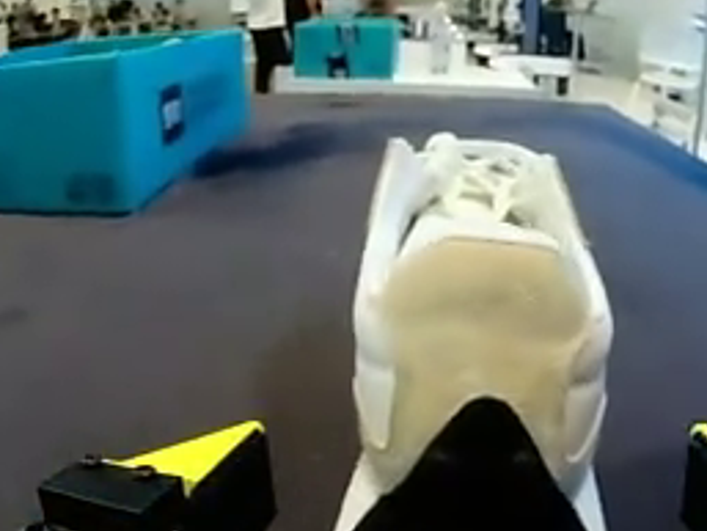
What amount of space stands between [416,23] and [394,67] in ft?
9.639

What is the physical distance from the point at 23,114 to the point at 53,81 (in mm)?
48

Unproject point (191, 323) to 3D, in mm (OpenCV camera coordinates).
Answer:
(-96, 34, 332)

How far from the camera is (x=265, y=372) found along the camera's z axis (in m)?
0.290

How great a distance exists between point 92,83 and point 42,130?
0.236 feet

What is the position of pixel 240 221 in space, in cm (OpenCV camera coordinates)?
(-9.3, -3.5, 47.3)

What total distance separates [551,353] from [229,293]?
261mm

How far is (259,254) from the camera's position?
415mm

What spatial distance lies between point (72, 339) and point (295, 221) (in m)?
0.214

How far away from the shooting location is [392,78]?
62.94 inches

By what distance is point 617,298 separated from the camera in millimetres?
344

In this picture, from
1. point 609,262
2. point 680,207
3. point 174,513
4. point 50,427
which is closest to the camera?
point 174,513

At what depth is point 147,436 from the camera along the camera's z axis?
244mm

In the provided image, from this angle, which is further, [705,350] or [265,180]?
[265,180]

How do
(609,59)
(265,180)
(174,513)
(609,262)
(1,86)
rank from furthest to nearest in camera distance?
(609,59) → (265,180) → (1,86) → (609,262) → (174,513)

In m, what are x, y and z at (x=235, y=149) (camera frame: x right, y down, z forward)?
(-0.145, -0.134, 0.682)

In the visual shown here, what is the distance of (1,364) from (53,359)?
0.114ft

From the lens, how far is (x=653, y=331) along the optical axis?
0.304 metres

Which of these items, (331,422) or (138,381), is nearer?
(331,422)

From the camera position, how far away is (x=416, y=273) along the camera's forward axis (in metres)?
0.143

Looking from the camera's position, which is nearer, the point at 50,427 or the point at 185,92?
the point at 50,427

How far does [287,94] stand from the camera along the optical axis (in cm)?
105.1

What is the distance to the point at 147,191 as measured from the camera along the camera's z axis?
0.517m
